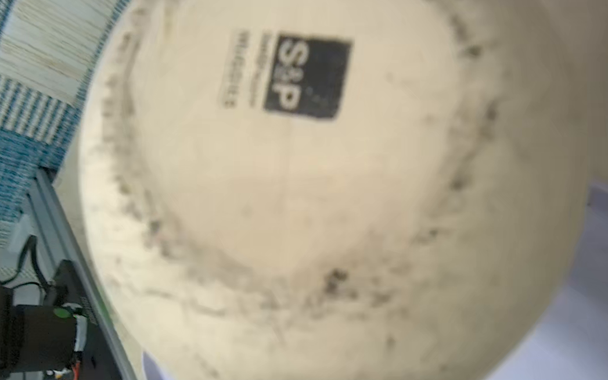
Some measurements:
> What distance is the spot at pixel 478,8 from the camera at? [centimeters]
about 5 centimeters
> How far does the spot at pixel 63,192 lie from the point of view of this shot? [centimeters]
about 53 centimeters
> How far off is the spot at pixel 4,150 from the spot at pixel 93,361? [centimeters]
about 38 centimeters
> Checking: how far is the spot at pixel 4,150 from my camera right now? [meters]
about 0.57 meters
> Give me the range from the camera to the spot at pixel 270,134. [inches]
about 2 inches
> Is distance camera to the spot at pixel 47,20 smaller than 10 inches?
nope
